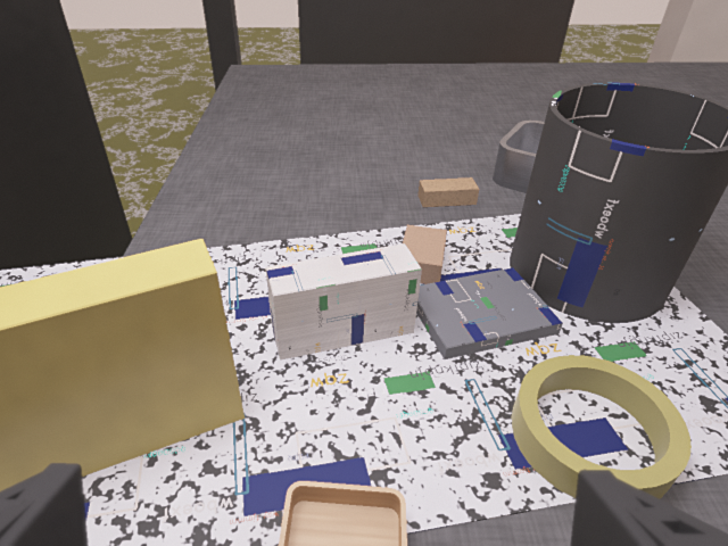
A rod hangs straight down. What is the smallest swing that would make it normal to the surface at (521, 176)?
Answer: 90 deg
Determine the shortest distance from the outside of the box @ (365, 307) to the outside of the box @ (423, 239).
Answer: 3.4cm
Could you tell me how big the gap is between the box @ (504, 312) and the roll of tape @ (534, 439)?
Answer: 3.7cm
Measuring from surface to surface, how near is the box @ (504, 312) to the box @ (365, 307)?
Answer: 1.1cm
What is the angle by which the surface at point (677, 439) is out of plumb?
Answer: 90 deg
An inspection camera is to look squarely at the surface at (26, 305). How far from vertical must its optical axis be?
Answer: 0 deg
